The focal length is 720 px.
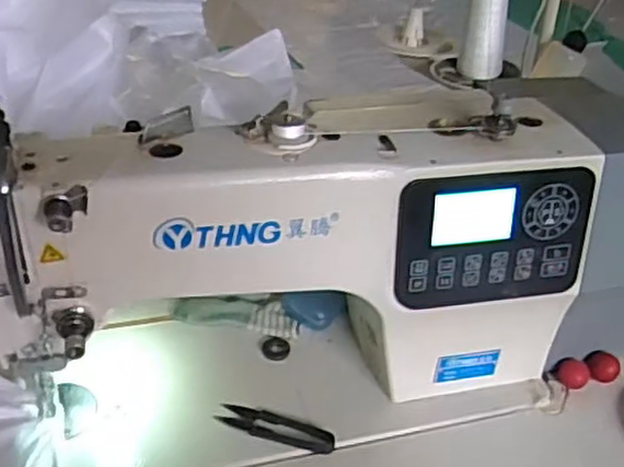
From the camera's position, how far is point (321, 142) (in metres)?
0.503

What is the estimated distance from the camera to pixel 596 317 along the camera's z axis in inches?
24.95

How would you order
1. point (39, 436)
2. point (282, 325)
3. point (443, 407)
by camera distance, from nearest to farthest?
point (39, 436) < point (443, 407) < point (282, 325)

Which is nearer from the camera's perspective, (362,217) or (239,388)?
(362,217)

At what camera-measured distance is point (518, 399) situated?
619 millimetres

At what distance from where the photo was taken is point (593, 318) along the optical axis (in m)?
0.633

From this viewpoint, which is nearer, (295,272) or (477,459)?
(295,272)

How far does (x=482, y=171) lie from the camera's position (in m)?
0.492

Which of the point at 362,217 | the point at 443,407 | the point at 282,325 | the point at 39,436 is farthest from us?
the point at 282,325

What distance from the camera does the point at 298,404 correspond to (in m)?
0.603

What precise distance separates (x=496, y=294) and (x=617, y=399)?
174 millimetres

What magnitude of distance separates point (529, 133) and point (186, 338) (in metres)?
0.347

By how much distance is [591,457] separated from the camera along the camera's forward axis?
57.4cm

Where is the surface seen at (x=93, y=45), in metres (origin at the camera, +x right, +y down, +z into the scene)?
(-0.338, -0.291, 1.116)

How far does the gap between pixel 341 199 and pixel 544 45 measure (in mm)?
492

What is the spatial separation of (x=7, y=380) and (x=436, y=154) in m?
0.385

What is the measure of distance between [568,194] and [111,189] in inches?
12.56

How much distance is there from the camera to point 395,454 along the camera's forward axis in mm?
562

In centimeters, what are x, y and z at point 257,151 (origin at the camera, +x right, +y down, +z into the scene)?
(-3.7, -5.6, 48.9)

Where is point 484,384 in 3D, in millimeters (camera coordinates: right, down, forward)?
(149, 131, 623)

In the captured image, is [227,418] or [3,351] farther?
[227,418]

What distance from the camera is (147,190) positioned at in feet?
1.485

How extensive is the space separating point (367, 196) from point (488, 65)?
526mm
